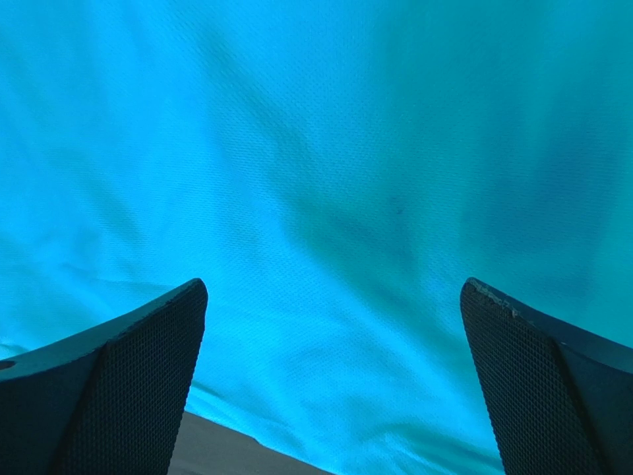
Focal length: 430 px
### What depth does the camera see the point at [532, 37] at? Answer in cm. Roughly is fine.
It's roughly 13 centimetres from the lens.

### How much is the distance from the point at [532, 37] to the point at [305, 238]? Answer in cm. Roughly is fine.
Close to 11 centimetres.

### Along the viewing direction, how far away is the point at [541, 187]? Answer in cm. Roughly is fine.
About 14 centimetres from the camera.

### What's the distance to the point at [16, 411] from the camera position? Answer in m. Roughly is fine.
It's roughly 0.06 metres from the lens.

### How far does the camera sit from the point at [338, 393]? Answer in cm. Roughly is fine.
21 centimetres or so.

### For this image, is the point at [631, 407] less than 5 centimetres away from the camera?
Nope.

